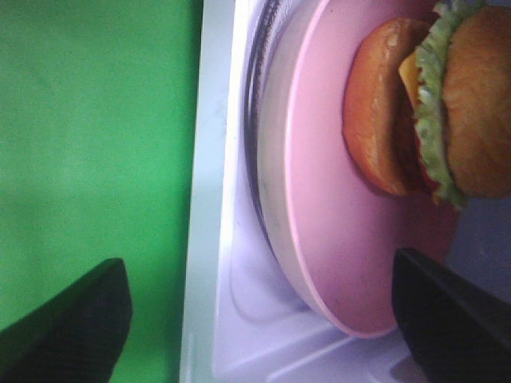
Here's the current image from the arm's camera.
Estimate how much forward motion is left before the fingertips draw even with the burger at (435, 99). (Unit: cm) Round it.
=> 10 centimeters.
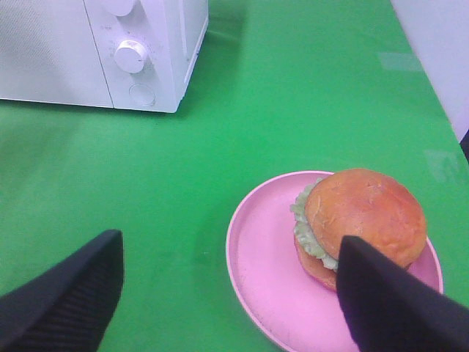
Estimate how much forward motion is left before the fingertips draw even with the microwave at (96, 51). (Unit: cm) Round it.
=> 38 centimeters.
